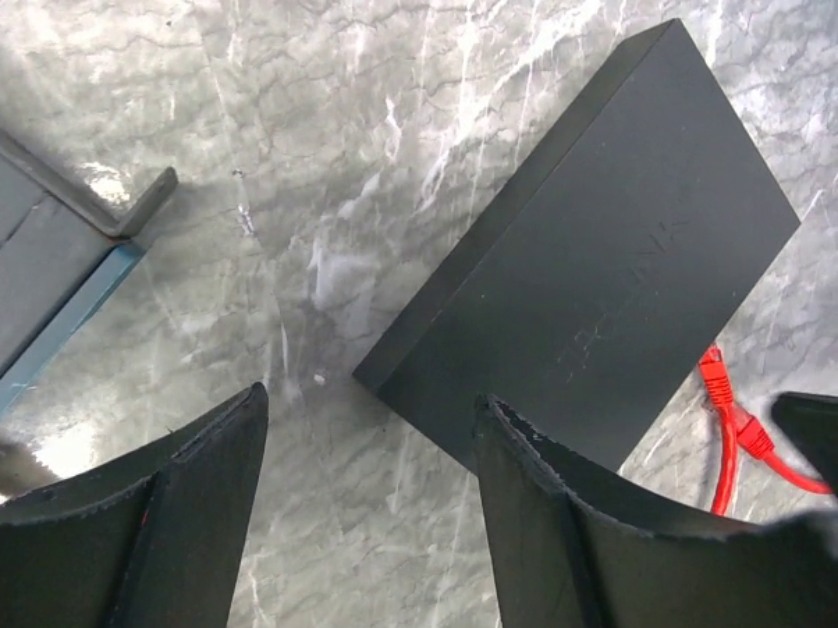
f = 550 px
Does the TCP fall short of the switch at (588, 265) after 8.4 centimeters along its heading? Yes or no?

no

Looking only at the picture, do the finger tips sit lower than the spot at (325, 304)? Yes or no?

Yes.

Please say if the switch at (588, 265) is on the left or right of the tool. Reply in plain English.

To grasp the switch at (588, 265), the jaws have to slide right.

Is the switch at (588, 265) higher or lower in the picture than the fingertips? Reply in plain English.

In the picture, the switch at (588, 265) appears higher than the fingertips.

